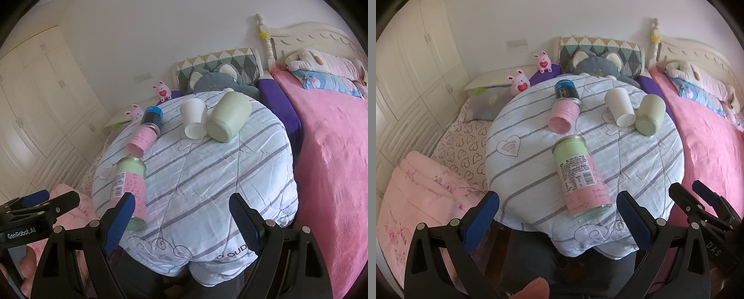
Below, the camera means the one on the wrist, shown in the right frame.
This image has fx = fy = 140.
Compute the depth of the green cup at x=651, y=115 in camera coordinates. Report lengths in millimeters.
About 269 millimeters.
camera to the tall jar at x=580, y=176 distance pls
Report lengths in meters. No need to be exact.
Roughly 0.20 meters.
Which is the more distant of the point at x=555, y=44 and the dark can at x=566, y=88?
The point at x=555, y=44 is the more distant one.
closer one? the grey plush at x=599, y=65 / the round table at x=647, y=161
The round table sits closer.
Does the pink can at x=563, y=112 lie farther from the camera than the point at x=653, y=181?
Yes
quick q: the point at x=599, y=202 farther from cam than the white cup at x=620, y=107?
No
